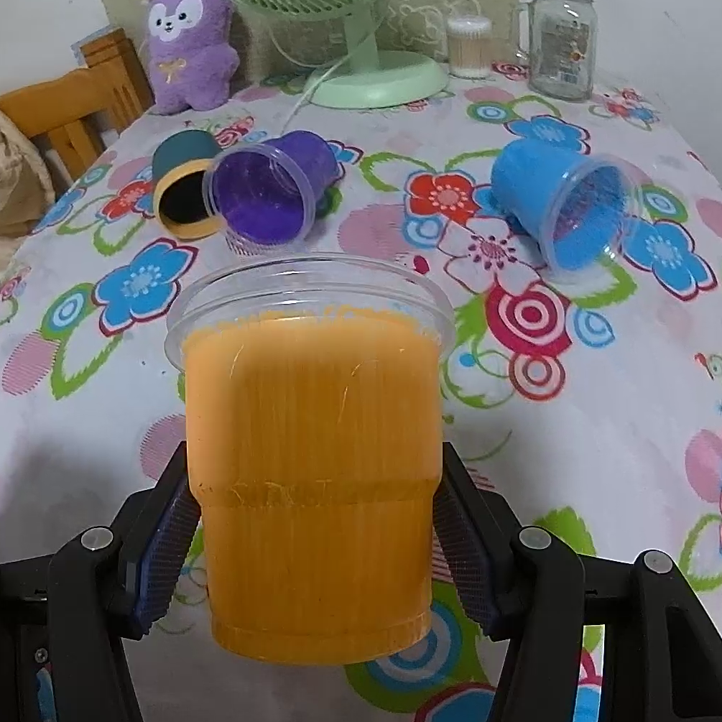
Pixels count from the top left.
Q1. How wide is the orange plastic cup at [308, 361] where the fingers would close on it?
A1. Something like 5.6 centimeters.

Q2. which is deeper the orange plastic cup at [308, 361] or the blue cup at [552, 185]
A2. That's the blue cup.

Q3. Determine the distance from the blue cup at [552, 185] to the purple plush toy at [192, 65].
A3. Straight line: 47.8 centimeters.

